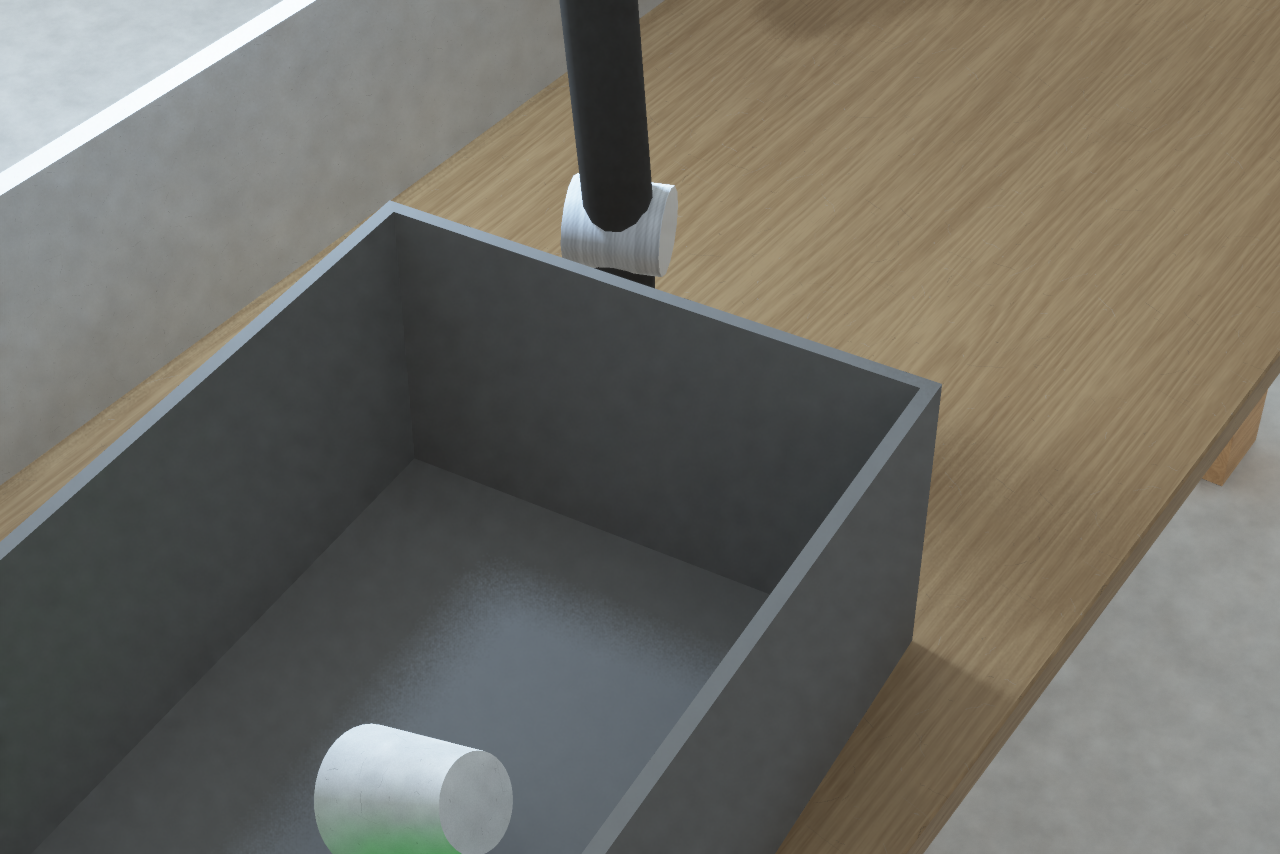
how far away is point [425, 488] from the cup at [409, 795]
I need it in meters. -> 0.37
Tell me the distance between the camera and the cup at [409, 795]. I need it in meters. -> 1.24
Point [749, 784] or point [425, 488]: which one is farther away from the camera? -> point [425, 488]
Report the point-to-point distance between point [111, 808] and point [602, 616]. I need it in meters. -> 0.34
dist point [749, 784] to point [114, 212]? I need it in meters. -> 0.66
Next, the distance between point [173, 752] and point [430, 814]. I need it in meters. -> 0.23
